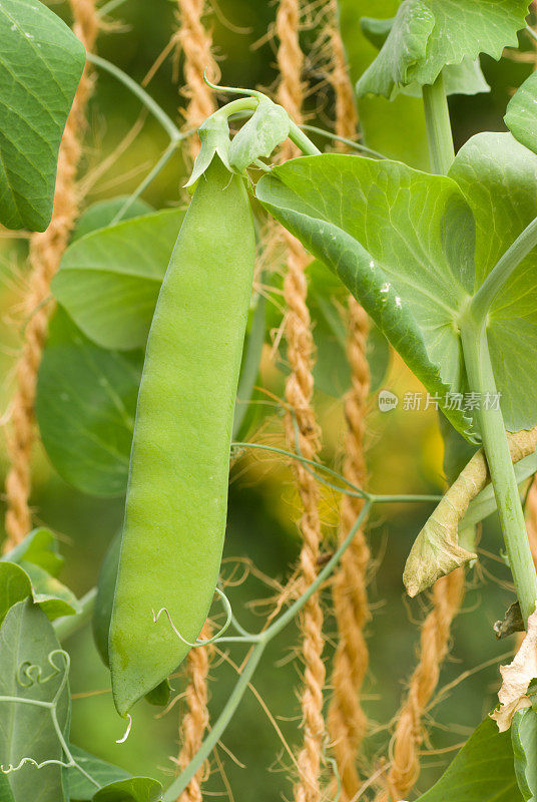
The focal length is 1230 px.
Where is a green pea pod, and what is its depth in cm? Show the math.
Location: (181, 441)
Edges: (121, 714), (221, 164)
Apparent size = √((221 − 121)² + (714 − 164)²) = 559 px
Real size ≈ 8.5 cm
Distance = focal length × real size / apparent size = 1230 × 8.5 / 559 = 18.7 cm
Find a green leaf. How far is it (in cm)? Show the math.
Location: (393, 255)
Edges: (315, 156), (469, 427)
Apparent size = √((469 − 315)² + (427 − 156)²) = 312 px
Real size ≈ 4.8 cm
Distance = focal length × real size / apparent size = 1230 × 4.8 / 312 = 18.9 cm
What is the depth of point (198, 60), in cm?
23.9
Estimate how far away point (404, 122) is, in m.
0.25
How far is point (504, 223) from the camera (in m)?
0.20
